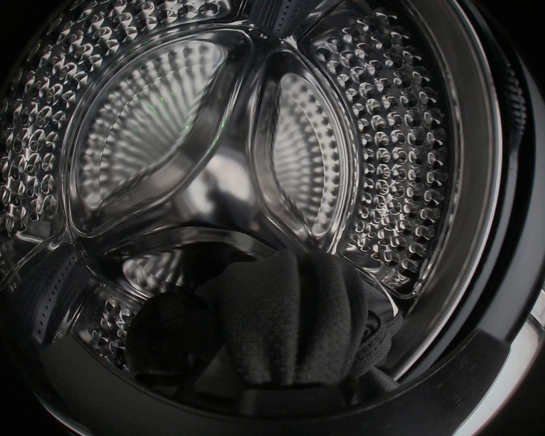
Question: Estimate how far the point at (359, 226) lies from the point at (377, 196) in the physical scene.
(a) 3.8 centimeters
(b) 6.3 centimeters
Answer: b

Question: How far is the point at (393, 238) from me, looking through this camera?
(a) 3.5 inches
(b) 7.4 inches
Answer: b

